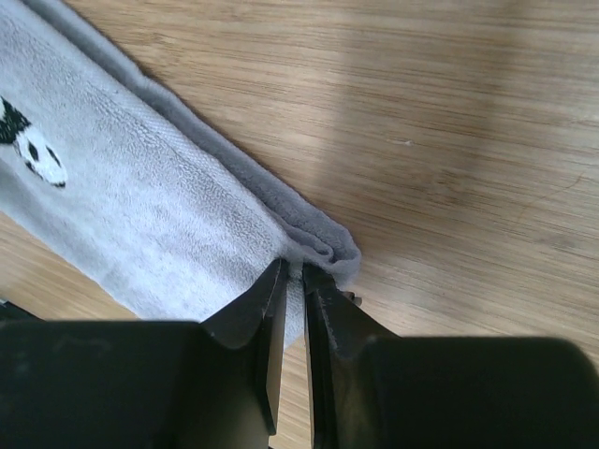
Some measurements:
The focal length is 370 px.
estimated 3D distance, the surface at (178, 39) to the surface at (459, 221) (cm):
11.0
the surface at (151, 82) depth value (cm):
13.5
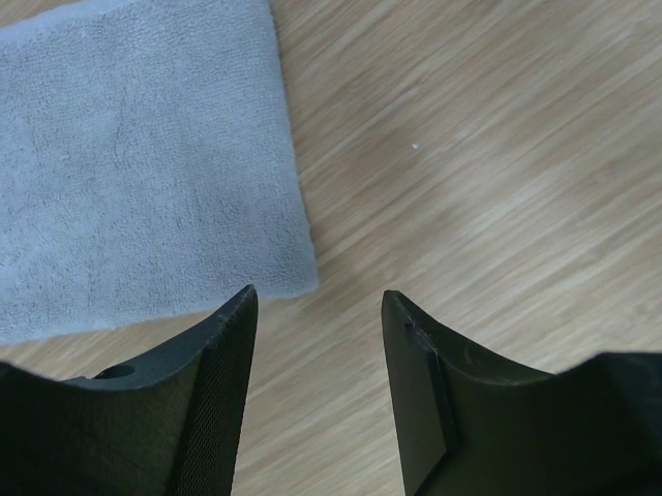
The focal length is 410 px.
estimated 3D distance, the surface at (379, 116) to the surface at (56, 472) (cm):
15.8
the surface at (56, 472) depth value (cm):
4.3
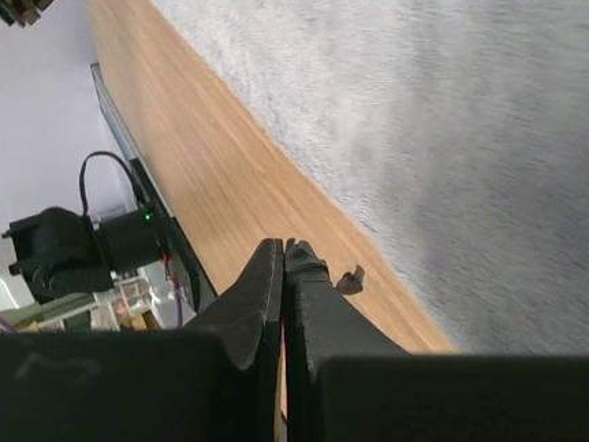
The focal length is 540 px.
estimated 3D distance, the surface at (349, 58) to the surface at (502, 207) (cm):
6.8
the surface at (349, 58) depth value (cm):
16.4
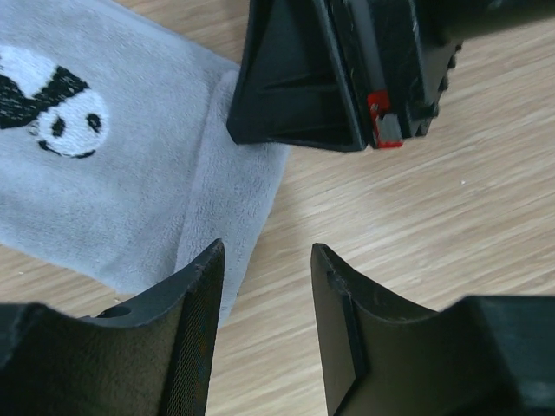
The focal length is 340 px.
estimated 3D distance, the surface at (349, 336) to the surface at (226, 261) (cm):
11.6
the surface at (226, 261) depth value (cm):
18.7
